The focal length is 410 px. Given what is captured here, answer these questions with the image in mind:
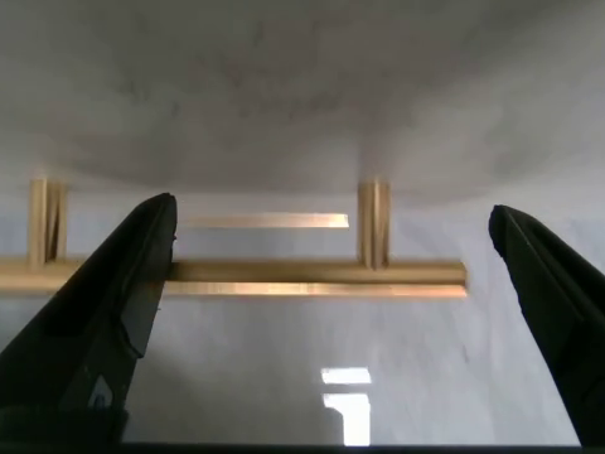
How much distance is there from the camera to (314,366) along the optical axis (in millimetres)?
557

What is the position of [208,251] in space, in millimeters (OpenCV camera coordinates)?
(-123, 33, 548)

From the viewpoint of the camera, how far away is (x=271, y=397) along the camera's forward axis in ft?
1.811

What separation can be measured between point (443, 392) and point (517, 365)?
0.114 metres

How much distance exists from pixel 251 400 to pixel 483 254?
37.3cm

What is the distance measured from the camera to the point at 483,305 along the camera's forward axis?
575 millimetres

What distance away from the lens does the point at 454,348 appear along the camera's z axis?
568mm

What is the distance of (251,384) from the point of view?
0.553m

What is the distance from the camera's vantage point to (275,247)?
0.559 meters

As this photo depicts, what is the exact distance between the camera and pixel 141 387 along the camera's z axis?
548 mm

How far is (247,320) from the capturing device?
55.9 centimetres

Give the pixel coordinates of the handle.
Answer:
(202, 273)

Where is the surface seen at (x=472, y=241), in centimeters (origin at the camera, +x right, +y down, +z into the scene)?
(23.6, 2.0, 57.3)

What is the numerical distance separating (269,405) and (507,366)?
1.088ft

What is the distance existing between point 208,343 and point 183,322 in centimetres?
4.4
